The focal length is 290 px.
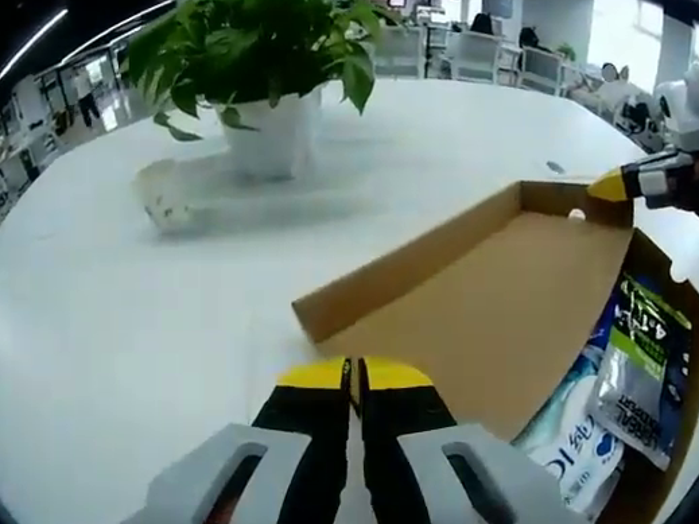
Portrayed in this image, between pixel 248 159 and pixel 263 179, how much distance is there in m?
0.039

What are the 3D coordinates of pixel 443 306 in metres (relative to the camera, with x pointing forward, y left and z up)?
(0.208, -0.071, -0.035)

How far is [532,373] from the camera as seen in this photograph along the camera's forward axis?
125 millimetres

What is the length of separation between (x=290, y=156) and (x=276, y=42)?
0.537 ft

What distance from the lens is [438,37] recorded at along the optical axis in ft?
7.384

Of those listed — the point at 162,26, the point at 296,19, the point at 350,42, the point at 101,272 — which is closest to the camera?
the point at 162,26

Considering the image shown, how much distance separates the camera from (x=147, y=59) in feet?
0.520

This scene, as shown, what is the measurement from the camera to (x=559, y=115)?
2.077ft

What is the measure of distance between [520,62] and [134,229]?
333.5cm

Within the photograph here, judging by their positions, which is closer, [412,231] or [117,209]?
[412,231]

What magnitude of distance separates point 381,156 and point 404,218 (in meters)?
0.148

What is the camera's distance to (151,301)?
25.5 centimetres

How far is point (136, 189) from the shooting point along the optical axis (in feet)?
0.891

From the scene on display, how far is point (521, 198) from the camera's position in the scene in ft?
0.976

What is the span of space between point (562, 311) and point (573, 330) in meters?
0.021

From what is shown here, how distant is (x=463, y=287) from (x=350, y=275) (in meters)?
0.093

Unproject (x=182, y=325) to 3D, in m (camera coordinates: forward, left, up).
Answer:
(0.238, 0.160, -0.064)

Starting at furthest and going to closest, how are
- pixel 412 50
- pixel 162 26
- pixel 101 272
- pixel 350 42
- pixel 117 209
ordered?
pixel 412 50 > pixel 117 209 > pixel 350 42 > pixel 101 272 > pixel 162 26

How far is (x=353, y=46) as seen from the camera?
32.1cm

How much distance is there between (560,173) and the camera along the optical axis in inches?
15.61

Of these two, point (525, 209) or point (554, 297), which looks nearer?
point (554, 297)

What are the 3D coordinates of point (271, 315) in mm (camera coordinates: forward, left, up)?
(247, 69, -49)

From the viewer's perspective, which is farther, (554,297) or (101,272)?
(101,272)
